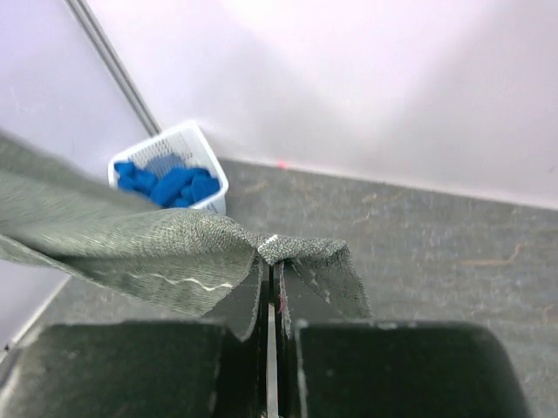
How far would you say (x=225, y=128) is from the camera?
2.947ft

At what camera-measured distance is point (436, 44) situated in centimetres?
53.1

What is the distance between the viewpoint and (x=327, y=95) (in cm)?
68.8

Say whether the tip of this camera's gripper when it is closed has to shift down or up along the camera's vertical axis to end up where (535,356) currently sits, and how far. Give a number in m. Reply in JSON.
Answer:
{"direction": "down", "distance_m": 0.195}

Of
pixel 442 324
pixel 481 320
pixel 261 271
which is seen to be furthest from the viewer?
pixel 481 320

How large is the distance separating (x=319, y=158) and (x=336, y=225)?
186 mm

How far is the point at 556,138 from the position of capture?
0.558 m

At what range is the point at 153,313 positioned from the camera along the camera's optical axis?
0.699m

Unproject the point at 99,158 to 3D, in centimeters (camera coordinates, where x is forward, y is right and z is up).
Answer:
(91.1, -47.8, 13.8)

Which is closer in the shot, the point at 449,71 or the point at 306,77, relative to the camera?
the point at 449,71

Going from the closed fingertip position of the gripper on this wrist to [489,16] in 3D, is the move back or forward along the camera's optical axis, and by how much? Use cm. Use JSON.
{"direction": "forward", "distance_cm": 32.6}

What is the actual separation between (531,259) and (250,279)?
661mm

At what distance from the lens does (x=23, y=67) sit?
716 millimetres

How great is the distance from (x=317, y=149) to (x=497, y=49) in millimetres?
399

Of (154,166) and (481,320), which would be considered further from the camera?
(154,166)

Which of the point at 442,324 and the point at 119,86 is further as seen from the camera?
the point at 119,86

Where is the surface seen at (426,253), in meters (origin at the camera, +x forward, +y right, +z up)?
(0.641, 0.282, -0.083)

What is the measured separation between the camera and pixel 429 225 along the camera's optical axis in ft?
2.230

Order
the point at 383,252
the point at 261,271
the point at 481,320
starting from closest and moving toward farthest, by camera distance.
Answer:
1. the point at 261,271
2. the point at 481,320
3. the point at 383,252

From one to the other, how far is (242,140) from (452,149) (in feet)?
1.645

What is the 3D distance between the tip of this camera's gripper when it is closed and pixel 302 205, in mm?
647

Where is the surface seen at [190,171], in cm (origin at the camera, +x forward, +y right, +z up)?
(83.8, -21.4, 9.3)

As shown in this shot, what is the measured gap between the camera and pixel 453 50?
0.526 meters

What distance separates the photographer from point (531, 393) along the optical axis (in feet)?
1.535

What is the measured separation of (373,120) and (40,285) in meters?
0.862

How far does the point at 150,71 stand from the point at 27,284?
594 millimetres

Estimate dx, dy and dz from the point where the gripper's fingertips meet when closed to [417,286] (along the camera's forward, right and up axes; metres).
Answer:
(0.456, 0.251, -0.115)
